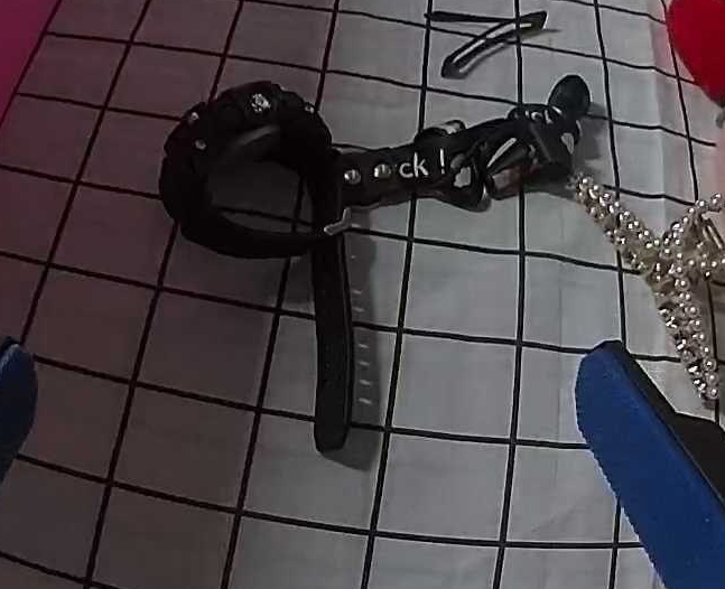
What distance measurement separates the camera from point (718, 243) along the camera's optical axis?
0.272 metres

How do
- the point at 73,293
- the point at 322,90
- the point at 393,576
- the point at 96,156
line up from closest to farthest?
the point at 393,576
the point at 73,293
the point at 96,156
the point at 322,90

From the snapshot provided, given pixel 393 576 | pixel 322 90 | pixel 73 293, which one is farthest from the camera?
pixel 322 90

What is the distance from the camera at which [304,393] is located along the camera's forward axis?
25.4cm

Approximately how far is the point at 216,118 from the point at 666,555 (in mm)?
198

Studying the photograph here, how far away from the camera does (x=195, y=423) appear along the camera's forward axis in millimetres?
244

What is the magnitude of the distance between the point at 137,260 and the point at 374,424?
0.112 metres

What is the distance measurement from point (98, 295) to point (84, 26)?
0.142m

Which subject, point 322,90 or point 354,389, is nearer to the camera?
point 354,389

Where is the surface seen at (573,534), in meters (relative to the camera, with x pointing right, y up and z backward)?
(0.080, -0.095, -0.245)

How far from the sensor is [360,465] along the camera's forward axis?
0.247 m

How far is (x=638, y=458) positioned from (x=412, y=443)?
16.1 cm

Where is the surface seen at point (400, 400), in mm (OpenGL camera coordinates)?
(14, -40, -257)

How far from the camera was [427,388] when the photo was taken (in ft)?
0.854

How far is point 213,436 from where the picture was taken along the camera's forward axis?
24.4 centimetres

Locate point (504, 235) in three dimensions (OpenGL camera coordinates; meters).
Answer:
(0.060, 0.024, -0.286)

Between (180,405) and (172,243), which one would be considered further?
(172,243)

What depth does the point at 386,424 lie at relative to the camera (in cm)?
25.4

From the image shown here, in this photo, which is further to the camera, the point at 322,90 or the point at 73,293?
the point at 322,90

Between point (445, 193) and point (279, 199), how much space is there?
0.069 m

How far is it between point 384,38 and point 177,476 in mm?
220

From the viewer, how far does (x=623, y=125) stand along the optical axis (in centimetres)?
31.5

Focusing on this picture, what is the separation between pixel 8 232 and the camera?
0.850ft
